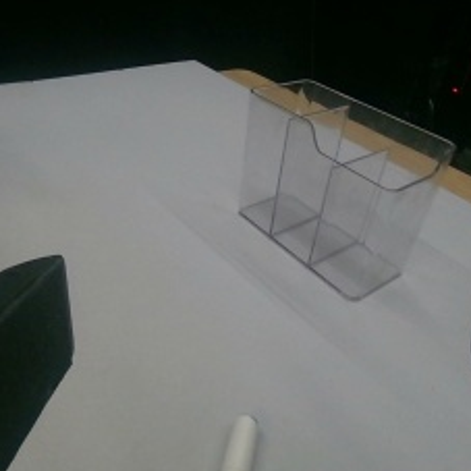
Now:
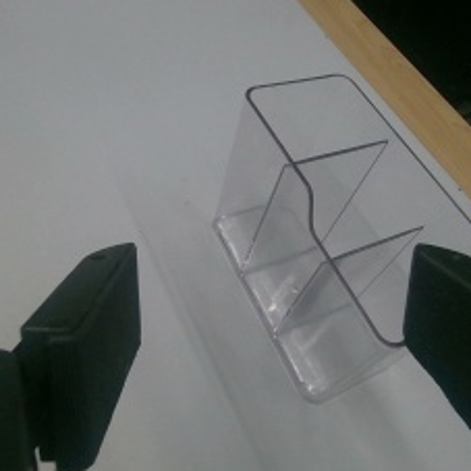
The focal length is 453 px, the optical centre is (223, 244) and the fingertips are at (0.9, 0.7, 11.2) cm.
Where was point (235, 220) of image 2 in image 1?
[255, 209]
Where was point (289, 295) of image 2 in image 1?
[309, 242]
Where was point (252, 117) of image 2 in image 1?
[258, 104]
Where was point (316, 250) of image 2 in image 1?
[326, 162]
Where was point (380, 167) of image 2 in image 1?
[351, 118]
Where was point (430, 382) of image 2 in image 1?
[439, 280]
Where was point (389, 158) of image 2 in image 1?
[353, 113]
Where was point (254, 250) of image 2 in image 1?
[275, 222]
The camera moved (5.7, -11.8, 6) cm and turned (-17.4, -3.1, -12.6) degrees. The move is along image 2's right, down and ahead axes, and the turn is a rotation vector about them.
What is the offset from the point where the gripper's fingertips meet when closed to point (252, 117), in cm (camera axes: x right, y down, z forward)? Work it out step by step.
Match in image 1: (258, 104)
Lens distortion: small
With the camera's turn undone = (258, 104) rotated by (17.4, 3.1, 12.6) degrees = (342, -52)
Parallax in y = -52 - 117 = -169 px
Pixels from centre = -52 - 244 = -296 px
Depth = (focal length · move down - pixels from centre · move ahead) / parallax = (453 · (-11.8) - (-296) · 6) / (-169) = (-5345.4 - (-1776)) / (-169) = -3569.4 / (-169) = 21.1 cm
Right of the camera = (x - centre x) · depth / focal length = (252 - 223) · 21.1 / 453 = 1.4 cm
Down from the camera = (y - centre y) · depth / focal length = (117 - 244) · 21.1 / 453 = -5.9 cm
From the fingertips = (right, down, depth) - fingertips = (1.4, -5.9, 21.1) - (0.9, 0.7, 11.2) = (0.5, -6.6, 9.9) cm
Between the fingers? no
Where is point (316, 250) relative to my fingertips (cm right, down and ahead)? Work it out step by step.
Match in image 1: (326, 162)
Lens distortion: small
With the camera's turn undone = (326, 162) rotated by (17.4, 3.1, 12.6) degrees = (398, 37)
Parallax in y = 37 - 250 = -213 px
Pixels from centre = 37 - 244 = -207 px
Depth = (focal length · move down - pixels from centre · move ahead) / parallax = (453 · (-11.8) - (-207) · 6) / (-213) = (-5345.4 - (-1242)) / (-213) = -4103.4 / (-213) = 19.3 cm
Right of the camera = (x - centre x) · depth / focal length = (316 - 223) · 19.3 / 453 = 4.0 cm
Down from the camera = (y - centre y) · depth / focal length = (250 - 244) · 19.3 / 453 = 0.3 cm
From the fingertips = (right, down, depth) - fingertips = (4.0, 0.3, 19.3) - (0.9, 0.7, 11.2) = (3.1, -0.4, 8.1) cm
Between the fingers? no
